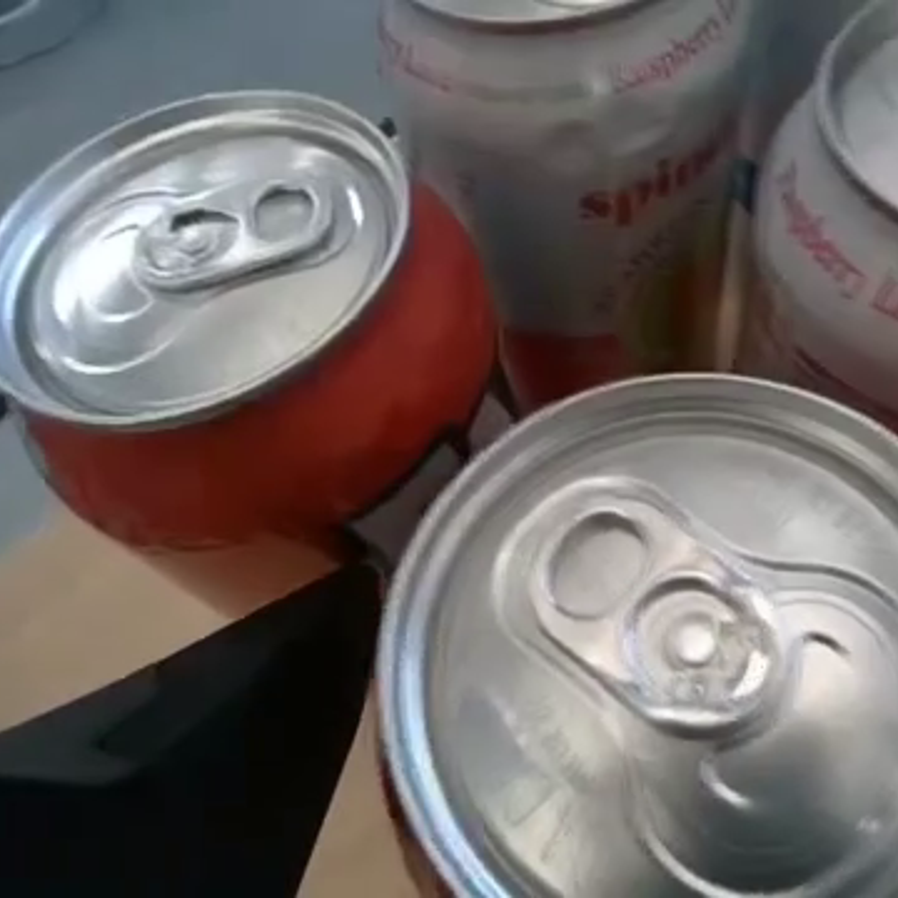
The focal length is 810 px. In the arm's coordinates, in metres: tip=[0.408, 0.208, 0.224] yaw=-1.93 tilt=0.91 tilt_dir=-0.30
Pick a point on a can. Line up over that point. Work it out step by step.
Can: at (709, 634)
Going straight down, the gripper lands at: (645, 598)
Offset right in the picture ≈ 0.004 m
Offset up in the picture ≈ -0.019 m
Picture right, in the arm's axes = (cos(yaw), sin(yaw)) = (cos(-1.93), sin(-1.93)) = (-0.352, -0.936)
Picture up, in the arm's axes = (-sin(yaw), cos(yaw)) = (0.936, -0.352)
Move = offset right × picture right + offset up × picture up = 0.004 × (-0.352, -0.936) + (-0.019) × (0.936, -0.352) = (-0.019, 0.003) m
New position = tip + move = (0.408, 0.208) + (-0.019, 0.003) = (0.389, 0.211) m
Length of the move = √((-0.019)² + 0.003²) = 0.019 m
Lined up before moving (within 0.02 m)? 0.019 < 0.02, so yes
